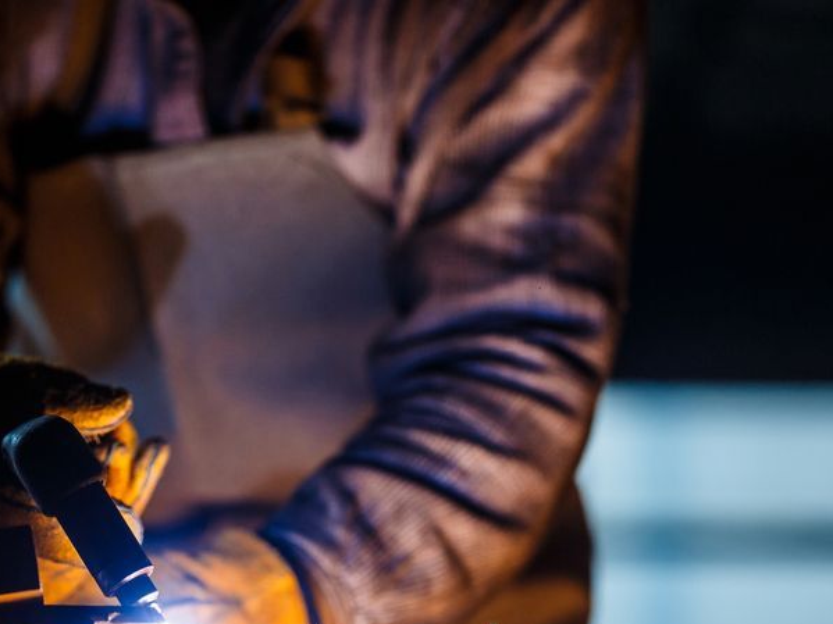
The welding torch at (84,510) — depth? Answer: 31.2 inches.
